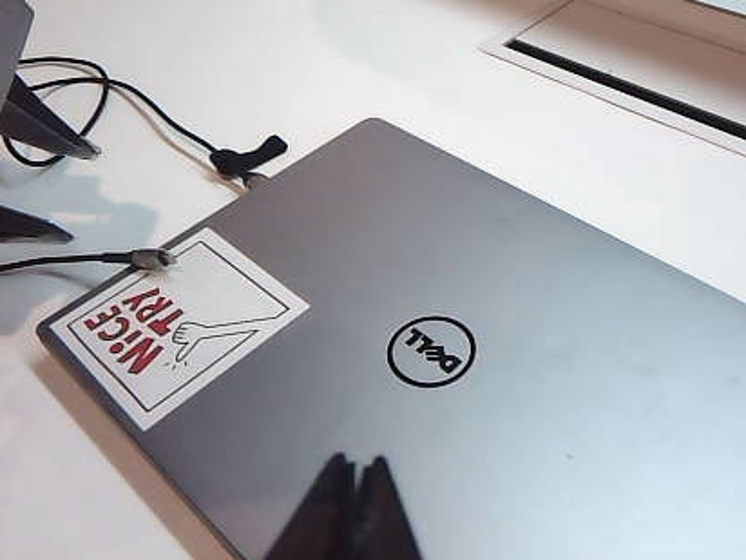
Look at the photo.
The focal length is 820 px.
Please say whether the red-lettered sticker lies to the right of the robot's hand. No.
Would a 20 cm advance of the TCP along its approach vector fall short of the red-lettered sticker? Yes.
